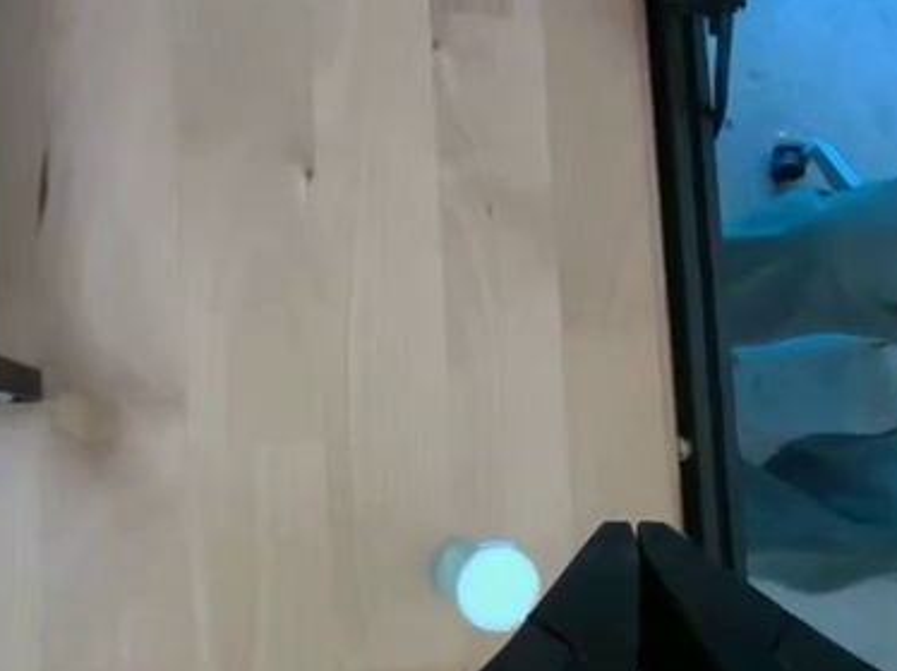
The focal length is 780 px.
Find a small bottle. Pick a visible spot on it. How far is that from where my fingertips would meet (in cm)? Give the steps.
Where the fingertips would meet: pixel (628, 566), depth ≈ 11.0 cm
Small bottle: pixel (483, 569), depth ≈ 24.1 cm
Ahead = object depth − fingertip depth = 24.1 − 11.0 = 13.1 cm
Right of the fingertips ≈ -3.3 cm
Down from the fingertips ≈ 2.4 cm
Straight-line distance = √(ahead² + right² + down²) = √(13.1² + (-3.3)² + 2.4²) = 13.7 cm
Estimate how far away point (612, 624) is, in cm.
7.4
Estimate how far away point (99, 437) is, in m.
0.265
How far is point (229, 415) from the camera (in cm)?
27.8
